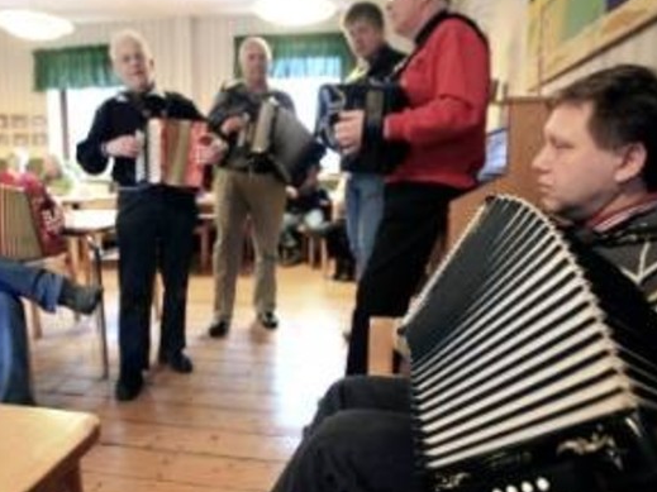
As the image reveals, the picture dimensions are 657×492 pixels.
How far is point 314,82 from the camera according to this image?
17.6 ft

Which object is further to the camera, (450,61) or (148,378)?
(148,378)

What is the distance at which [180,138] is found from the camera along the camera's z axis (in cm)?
202

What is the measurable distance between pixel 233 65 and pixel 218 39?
282 millimetres

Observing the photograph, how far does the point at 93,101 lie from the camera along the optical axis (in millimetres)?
5762

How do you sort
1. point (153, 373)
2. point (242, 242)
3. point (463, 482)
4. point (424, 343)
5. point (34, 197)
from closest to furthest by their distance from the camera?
point (463, 482) < point (424, 343) < point (34, 197) < point (153, 373) < point (242, 242)

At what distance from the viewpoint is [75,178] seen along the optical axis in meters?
5.04

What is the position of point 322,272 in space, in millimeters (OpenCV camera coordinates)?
(-56, 227, 4535)

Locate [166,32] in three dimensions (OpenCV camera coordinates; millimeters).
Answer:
(-1603, -2108, 5334)

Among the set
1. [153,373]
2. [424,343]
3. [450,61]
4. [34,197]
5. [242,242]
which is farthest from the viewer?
[242,242]

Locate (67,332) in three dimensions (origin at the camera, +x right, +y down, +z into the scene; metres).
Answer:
(-1.40, 0.46, 2.85)

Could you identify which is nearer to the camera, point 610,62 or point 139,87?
point 610,62

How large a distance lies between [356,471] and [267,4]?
3287 mm

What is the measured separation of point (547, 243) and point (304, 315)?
8.62ft

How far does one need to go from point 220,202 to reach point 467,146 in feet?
4.81

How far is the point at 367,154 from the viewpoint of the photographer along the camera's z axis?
1548mm

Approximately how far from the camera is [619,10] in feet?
4.96

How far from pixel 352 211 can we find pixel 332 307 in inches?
45.7

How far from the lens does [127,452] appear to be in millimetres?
1683

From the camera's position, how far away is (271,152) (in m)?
2.37

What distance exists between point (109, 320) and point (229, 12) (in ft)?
11.1

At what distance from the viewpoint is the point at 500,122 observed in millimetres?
2765

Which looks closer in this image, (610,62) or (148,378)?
(610,62)
